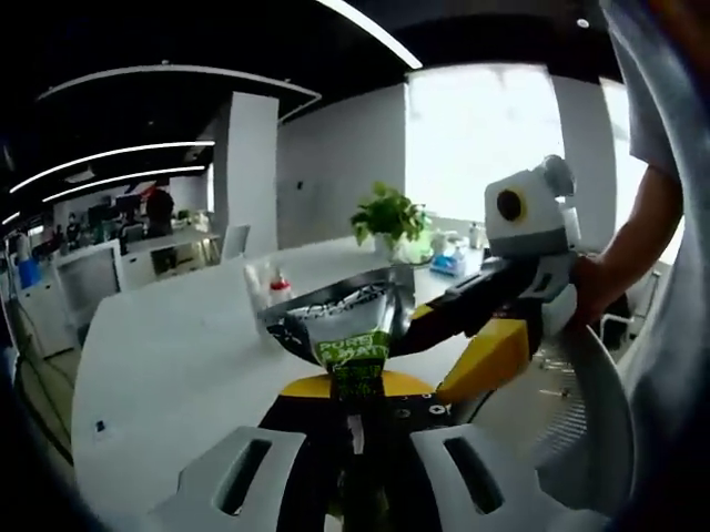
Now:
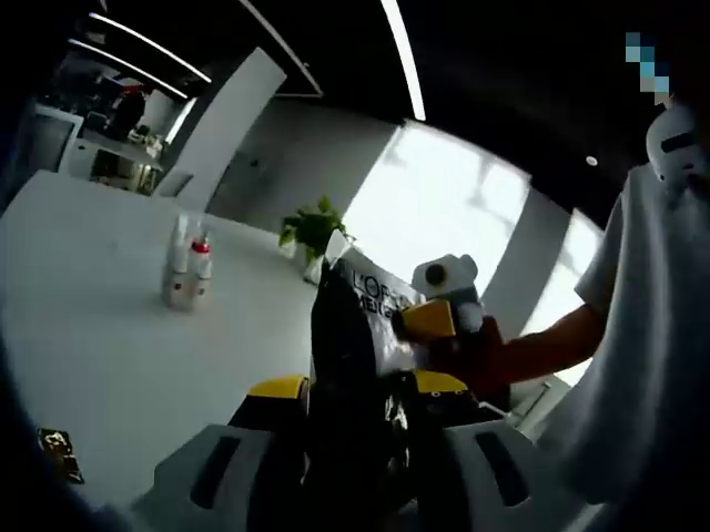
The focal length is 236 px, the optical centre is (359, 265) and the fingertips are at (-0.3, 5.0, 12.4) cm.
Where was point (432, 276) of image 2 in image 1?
[506, 207]
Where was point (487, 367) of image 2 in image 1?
[599, 288]
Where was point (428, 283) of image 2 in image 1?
[505, 218]
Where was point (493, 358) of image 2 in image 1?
[600, 276]
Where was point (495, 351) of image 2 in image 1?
[599, 269]
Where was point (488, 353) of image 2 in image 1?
[596, 273]
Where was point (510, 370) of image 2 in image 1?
[619, 280]
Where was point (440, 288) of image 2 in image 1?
[522, 225]
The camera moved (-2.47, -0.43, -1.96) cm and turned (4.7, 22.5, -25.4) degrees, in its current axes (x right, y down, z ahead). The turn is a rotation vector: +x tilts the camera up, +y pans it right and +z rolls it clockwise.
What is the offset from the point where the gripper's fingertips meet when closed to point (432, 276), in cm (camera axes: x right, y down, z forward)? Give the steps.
Same point in image 1: (506, 207)
Lens distortion: too large to triangulate
Depth by eye ≈ 25.2 cm
Right of the camera ≈ 8.0 cm
Down from the camera ≈ 1.3 cm
From the fingertips = (right, down, depth) − fingertips = (8.0, 1.3, 25.2) − (-0.3, 5.0, 12.4) = (8.3, -3.7, 12.8) cm
Between the fingers? no
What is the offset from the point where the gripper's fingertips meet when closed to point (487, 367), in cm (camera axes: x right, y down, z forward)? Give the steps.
Same point in image 1: (599, 288)
Lens distortion: too large to triangulate
Depth by eye ≈ 21.3 cm
Right of the camera ≈ 14.1 cm
Down from the camera ≈ 11.2 cm
From the fingertips = (right, down, depth) − fingertips = (14.1, 11.2, 21.3) − (-0.3, 5.0, 12.4) = (14.4, 6.2, 8.9) cm
Between the fingers? no
